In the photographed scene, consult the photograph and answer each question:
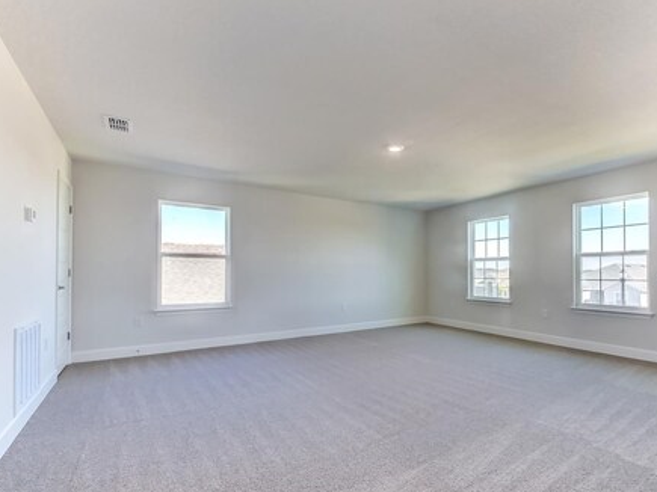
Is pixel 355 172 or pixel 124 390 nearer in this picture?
pixel 124 390

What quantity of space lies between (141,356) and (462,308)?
5.11 meters

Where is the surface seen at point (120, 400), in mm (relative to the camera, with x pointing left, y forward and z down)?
(1701, 3321, 1308)

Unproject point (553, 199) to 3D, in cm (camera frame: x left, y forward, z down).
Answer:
(-326, 506, -66)

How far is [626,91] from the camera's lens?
8.15 feet

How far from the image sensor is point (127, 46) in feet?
7.89

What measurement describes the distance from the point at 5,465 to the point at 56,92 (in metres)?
2.48

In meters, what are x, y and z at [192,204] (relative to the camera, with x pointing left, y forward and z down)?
(1.79, 5.46, -0.54)

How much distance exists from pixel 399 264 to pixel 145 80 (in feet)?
18.0

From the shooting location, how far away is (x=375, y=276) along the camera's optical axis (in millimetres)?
7065

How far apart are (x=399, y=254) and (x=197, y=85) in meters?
5.27

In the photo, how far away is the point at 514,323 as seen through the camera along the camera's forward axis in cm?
558

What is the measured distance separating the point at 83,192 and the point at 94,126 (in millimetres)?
1463

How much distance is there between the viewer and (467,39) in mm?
2068

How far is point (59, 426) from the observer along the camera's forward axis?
281 centimetres

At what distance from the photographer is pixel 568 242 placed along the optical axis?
15.8 feet

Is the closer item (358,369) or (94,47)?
(94,47)

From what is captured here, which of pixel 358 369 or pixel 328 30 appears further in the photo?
pixel 358 369

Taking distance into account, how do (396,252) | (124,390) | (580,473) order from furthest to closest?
(396,252)
(124,390)
(580,473)

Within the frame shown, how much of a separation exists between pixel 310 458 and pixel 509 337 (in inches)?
179

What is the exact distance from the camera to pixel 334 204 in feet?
22.0

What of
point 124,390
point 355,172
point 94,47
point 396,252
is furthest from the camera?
point 396,252

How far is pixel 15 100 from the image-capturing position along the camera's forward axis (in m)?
2.79
